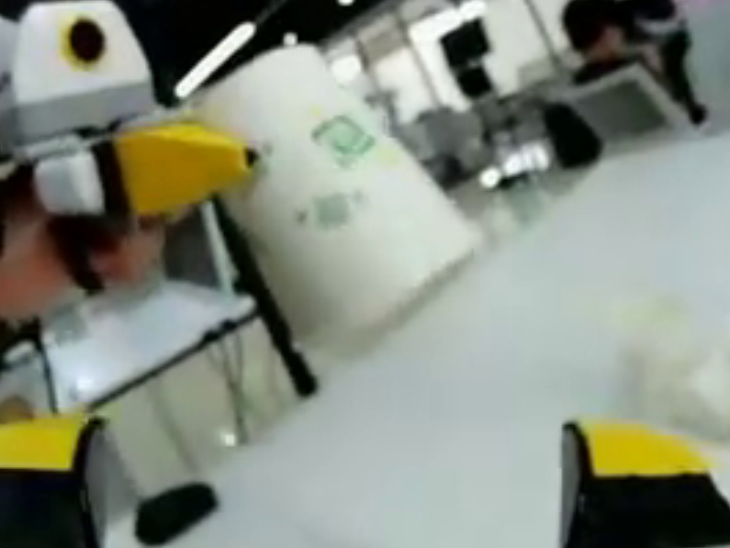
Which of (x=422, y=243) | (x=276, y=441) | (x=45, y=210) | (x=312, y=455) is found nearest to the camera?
(x=422, y=243)

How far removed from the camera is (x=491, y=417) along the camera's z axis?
0.534 meters

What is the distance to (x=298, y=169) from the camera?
16.3cm

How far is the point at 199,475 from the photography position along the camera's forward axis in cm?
63.8

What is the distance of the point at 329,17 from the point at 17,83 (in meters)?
6.473

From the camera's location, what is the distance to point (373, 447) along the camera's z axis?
0.571 metres

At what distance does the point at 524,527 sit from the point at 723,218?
20.54 inches

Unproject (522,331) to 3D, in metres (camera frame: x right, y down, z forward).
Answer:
(0.185, 0.072, 0.676)

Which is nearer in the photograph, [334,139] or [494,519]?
[334,139]

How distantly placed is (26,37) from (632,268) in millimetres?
685

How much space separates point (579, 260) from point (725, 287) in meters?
0.278

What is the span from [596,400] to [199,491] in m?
0.396

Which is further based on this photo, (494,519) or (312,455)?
(312,455)

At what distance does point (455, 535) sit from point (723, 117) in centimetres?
99.5

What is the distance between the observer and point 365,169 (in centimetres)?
16.4

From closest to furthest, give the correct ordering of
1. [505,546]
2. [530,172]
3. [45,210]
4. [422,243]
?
[422,243] → [45,210] → [505,546] → [530,172]

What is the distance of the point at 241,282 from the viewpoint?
33.23 inches

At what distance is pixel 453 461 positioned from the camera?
0.495 meters

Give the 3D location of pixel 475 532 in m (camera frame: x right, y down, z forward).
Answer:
(0.081, 0.191, 0.394)

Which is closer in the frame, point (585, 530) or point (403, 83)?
point (585, 530)

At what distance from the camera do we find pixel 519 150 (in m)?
5.431

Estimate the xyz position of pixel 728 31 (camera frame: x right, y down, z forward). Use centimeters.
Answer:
(73.4, -43.9, 92.4)

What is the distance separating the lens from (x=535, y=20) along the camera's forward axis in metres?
5.482
